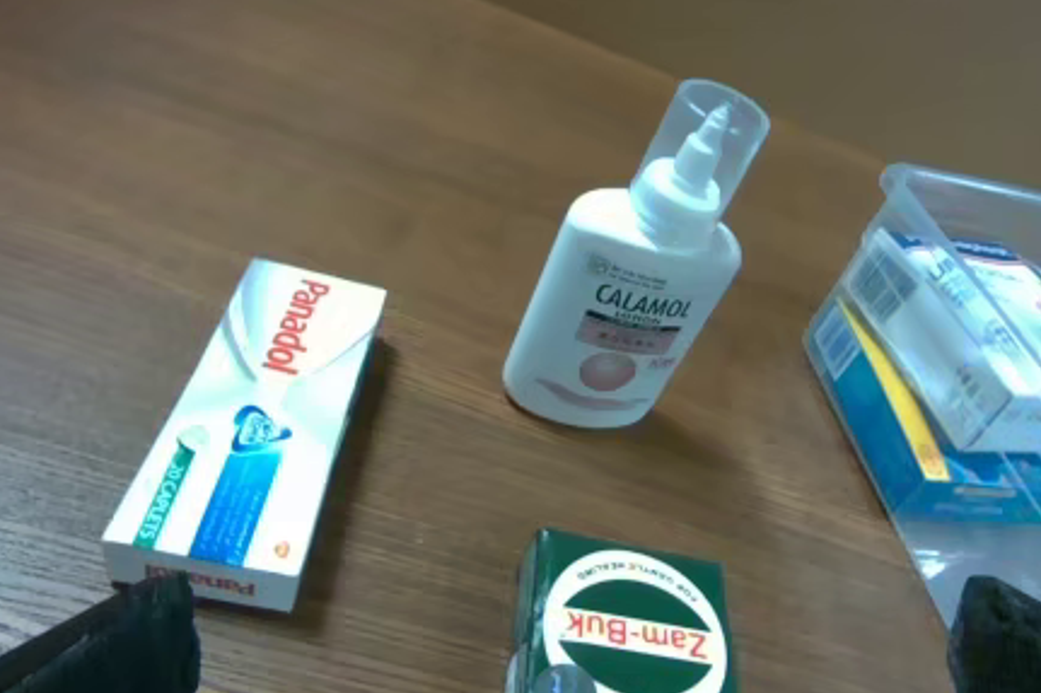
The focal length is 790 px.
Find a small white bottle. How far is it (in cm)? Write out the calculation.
Location: (643, 261)
Edge pixels: (568, 211), (715, 303)
Size in the image = sqrt((715 - 568)**2 + (303 - 211)**2) = 173 px
True size ~ 6.0 cm
Distance = focal length * true size / size in the image = 790 * 6.0 / 173 = 27.4 cm
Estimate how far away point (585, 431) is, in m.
0.313
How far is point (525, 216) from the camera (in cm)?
40.2
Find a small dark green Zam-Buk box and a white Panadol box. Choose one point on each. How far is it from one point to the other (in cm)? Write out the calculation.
Small dark green Zam-Buk box: pixel (621, 684), depth ~ 21.7 cm
White Panadol box: pixel (216, 520), depth ~ 21.3 cm
Offset across the image ~ 12.0 cm
Depth offset = 21.7 - 21.3 = 0.4 cm
Distance = sqrt(offset across the image**2 + depth offset**2) = sqrt(12.0**2 + 0.4**2) = 12.0 cm
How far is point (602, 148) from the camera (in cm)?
47.7
